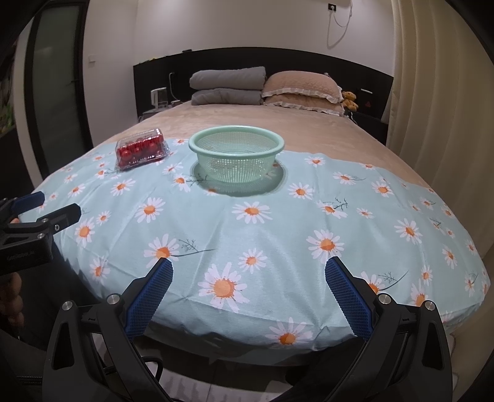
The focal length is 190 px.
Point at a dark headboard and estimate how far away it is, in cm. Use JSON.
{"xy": [352, 76], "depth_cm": 136.0}
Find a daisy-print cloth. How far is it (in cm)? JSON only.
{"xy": [249, 295], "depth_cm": 21.6}
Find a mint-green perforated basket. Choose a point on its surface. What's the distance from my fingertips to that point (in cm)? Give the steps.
Where the fingertips would meet: at (247, 258), depth ≈ 12.9 cm
Mint-green perforated basket: at (246, 143), depth ≈ 49.1 cm
Ahead = object depth − fingertip depth = 49.1 − 12.9 = 36.2 cm
Right of the fingertips ≈ -0.1 cm
Down from the fingertips ≈ -20.5 cm
Distance = √(ahead² + right² + down²) = √(36.2² + (-0.1)² + (-20.5)²) = 41.6 cm
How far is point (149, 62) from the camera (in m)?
1.59
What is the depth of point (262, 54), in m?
1.43
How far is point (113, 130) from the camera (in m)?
1.69
